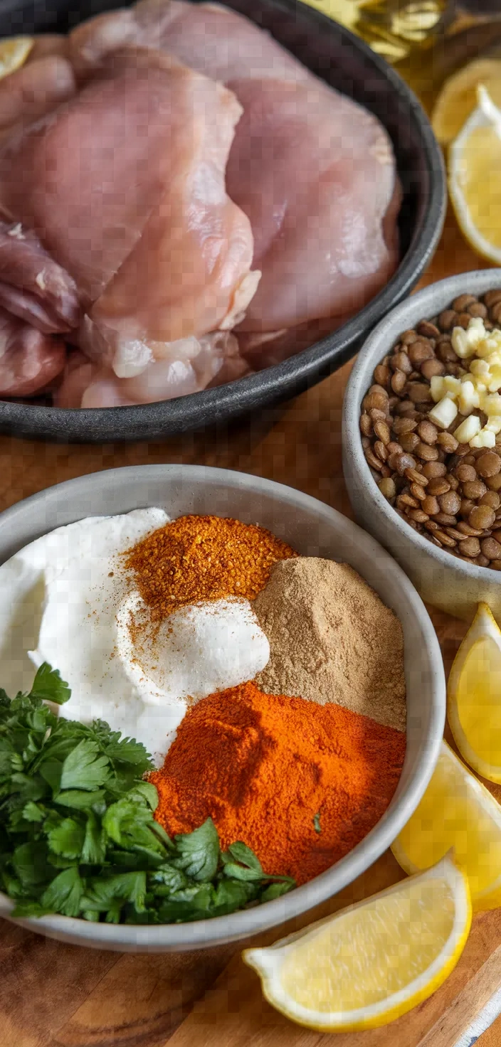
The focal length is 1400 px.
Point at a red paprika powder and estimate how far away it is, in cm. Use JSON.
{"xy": [280, 777], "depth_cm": 43.0}
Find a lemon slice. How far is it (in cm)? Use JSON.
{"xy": [371, 954], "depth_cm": 42.0}
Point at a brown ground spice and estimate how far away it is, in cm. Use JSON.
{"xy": [203, 561], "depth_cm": 47.2}
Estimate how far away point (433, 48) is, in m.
0.636
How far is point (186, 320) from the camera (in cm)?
50.2
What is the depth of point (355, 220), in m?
0.527
